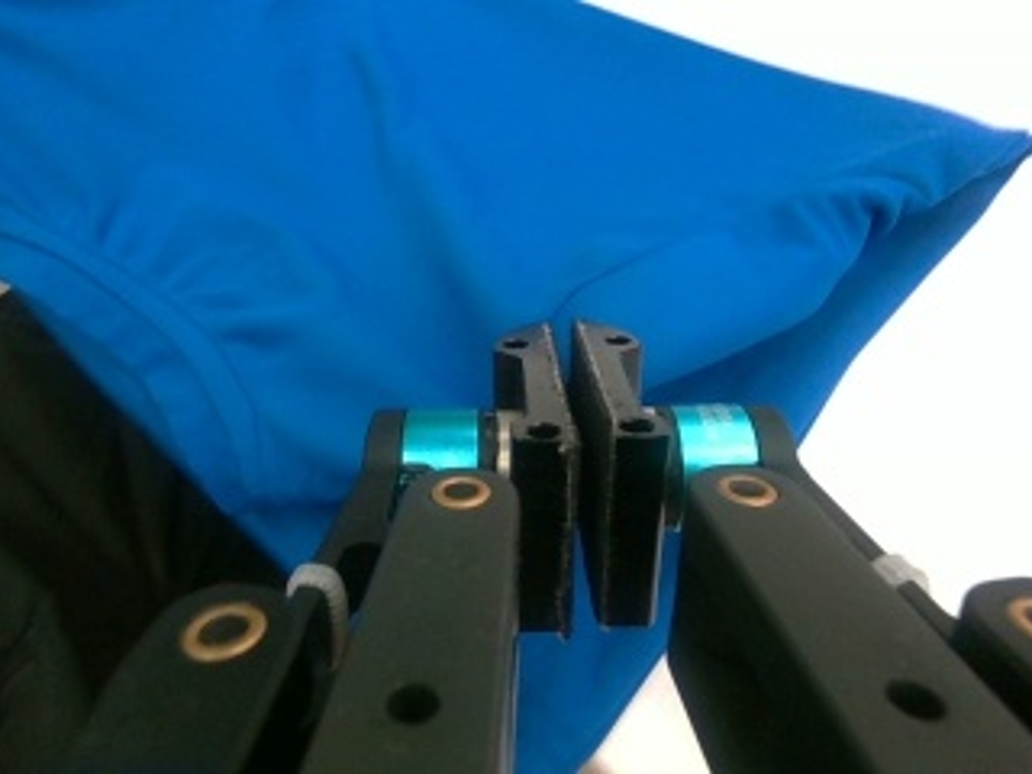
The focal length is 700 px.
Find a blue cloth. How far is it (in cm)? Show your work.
Position in the image: (288, 191)
Edge pixels: (8, 282), (917, 282)
Size in pixels = 917 - 8 = 909 px
True size ~ 26.1 cm
Distance from the camera = focal length * true size / size in pixels = 700 * 26.1 / 909 = 20.1 cm
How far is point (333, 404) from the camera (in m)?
0.182
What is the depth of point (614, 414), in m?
0.084
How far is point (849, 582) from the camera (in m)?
0.060
